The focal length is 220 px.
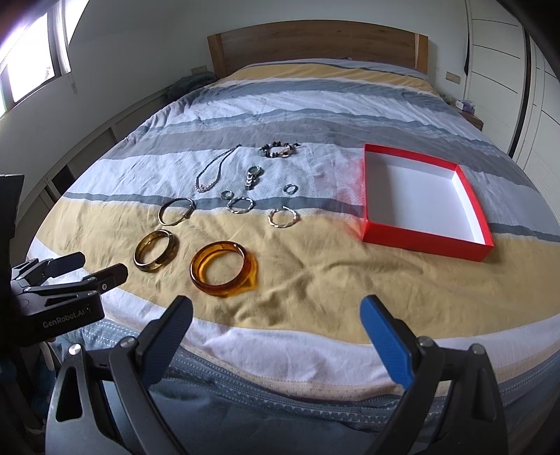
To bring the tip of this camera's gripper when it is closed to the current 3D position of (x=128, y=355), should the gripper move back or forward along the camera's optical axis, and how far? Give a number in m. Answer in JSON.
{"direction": "back", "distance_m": 0.073}

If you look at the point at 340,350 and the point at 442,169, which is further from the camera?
the point at 442,169

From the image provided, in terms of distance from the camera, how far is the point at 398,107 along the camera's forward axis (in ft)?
2.070

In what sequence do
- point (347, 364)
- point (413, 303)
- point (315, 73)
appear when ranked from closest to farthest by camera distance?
point (347, 364)
point (413, 303)
point (315, 73)

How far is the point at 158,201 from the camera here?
14.44 inches

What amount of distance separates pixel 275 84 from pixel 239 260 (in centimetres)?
113.8

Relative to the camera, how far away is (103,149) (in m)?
1.065

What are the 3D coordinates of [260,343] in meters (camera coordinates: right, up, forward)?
(-0.016, -0.105, 0.191)

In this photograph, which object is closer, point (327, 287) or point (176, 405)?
point (176, 405)

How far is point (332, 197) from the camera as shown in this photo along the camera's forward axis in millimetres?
313

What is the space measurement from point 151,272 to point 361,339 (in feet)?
0.910

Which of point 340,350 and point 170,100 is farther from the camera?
point 170,100

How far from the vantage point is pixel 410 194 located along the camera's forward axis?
0.309 meters

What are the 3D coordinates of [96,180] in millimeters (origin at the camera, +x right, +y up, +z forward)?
(-565, 173, 481)

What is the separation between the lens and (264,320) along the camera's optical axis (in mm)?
210

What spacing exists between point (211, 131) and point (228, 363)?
62.1 cm

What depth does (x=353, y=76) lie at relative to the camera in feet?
3.339

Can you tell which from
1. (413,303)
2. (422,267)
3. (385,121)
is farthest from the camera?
(385,121)

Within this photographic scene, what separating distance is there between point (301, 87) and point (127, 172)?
85.7cm

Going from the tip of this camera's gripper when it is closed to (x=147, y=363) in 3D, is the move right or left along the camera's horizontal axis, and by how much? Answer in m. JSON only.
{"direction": "left", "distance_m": 0.050}

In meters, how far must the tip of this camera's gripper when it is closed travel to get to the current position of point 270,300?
0.099

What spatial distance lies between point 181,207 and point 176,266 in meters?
0.129

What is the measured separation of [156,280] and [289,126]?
1.556ft

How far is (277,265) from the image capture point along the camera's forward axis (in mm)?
249

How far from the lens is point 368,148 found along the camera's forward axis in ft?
1.154

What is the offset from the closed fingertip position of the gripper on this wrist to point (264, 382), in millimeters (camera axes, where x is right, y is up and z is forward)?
(-12, -94, 30)

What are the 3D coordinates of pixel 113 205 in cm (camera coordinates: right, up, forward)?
(-36.5, 6.7, 37.6)
